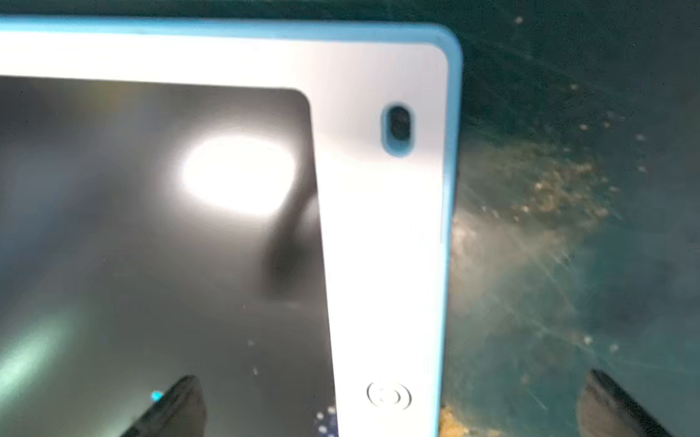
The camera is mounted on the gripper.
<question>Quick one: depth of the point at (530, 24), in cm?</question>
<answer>Looks like 7.0 cm.</answer>
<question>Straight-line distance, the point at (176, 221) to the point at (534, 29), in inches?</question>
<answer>Around 3.6 in.</answer>
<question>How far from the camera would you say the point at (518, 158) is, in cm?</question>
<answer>The point at (518, 158) sits about 8.4 cm away.</answer>
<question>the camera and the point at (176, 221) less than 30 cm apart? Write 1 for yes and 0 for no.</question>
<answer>1</answer>
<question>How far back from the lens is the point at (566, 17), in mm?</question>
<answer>69 mm from the camera.</answer>
